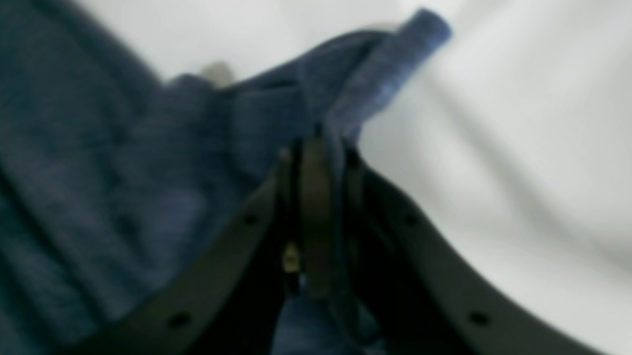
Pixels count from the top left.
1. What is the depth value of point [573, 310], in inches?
The estimated depth of point [573, 310] from the camera is 3.9 in.
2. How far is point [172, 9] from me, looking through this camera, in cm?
From where the picture was taken, point [172, 9] is about 15.6 cm away.
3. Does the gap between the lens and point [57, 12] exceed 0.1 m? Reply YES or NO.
YES
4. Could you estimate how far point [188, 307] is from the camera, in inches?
Point [188, 307] has a depth from the camera of 2.4 in.
